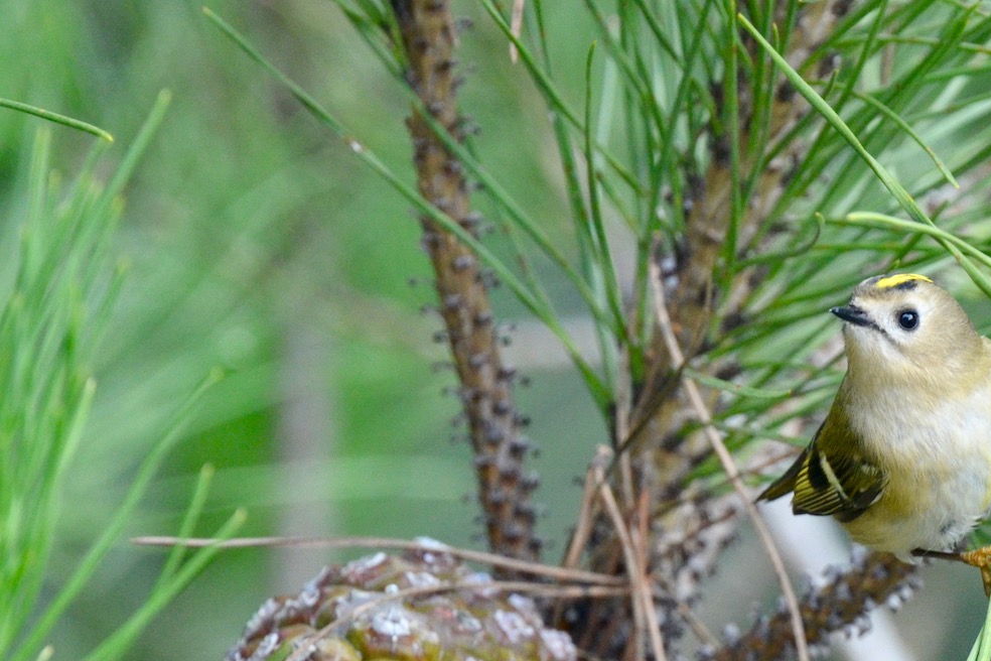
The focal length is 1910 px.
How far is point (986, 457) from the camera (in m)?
0.439
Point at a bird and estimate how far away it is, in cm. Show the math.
Pixel: (912, 429)
Edge pixels: (909, 275), (912, 556)
Size in pixels = √((912 - 909)² + (556 - 275)²) = 281 px
Actual size ≈ 6.7 cm
Distance = focal length · actual size / size in pixels = 1910 · 6.7 / 281 = 45.5 cm
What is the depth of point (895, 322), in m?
0.453
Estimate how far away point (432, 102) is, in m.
0.427
